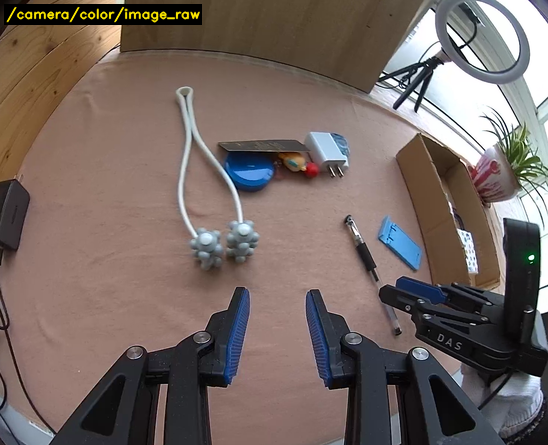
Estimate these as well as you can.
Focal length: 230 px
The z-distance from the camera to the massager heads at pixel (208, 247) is 164 mm.
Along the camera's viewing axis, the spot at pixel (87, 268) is 154 mm out.
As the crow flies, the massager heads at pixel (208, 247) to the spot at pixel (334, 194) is 173 mm.
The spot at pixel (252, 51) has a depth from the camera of 369 mm.
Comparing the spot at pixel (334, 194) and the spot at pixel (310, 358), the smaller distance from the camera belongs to the spot at pixel (310, 358).
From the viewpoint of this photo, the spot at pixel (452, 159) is 360 mm away.
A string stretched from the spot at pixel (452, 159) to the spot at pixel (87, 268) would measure 614 mm.
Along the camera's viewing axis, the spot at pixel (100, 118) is 220 mm out.
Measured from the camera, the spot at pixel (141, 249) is 180 mm away.
